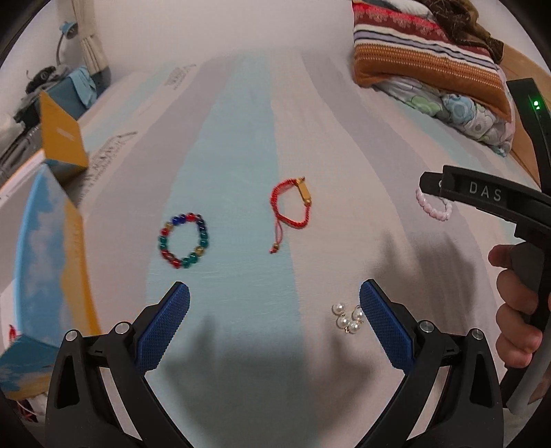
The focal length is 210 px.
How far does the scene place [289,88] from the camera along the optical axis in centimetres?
52.6

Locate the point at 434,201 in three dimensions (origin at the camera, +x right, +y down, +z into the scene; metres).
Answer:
(0.250, -0.039, 0.258)

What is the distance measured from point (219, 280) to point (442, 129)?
30.45 inches

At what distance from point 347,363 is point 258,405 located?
0.08 m

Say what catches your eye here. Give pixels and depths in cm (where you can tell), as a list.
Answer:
- striped bed sheet [241,138]: 34.3 cm
- gold bar [303,189]: 25.0 cm
- multicoloured bead bracelet [184,240]

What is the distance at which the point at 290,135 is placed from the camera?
0.35 m

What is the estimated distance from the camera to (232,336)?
16.0 centimetres

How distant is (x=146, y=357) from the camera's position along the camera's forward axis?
0.190 feet

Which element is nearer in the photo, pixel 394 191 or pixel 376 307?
pixel 376 307

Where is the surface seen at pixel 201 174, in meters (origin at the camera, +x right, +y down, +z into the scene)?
(-0.102, -0.074, 0.281)

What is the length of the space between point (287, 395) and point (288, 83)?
0.73m

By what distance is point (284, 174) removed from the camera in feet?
0.92

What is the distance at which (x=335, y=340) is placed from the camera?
0.519 feet

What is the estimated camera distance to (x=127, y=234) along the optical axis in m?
0.22

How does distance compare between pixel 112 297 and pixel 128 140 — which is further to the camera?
pixel 128 140

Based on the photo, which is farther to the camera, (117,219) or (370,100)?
(370,100)

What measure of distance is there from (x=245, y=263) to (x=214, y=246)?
0.04 metres

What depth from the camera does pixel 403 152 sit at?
34.0 cm
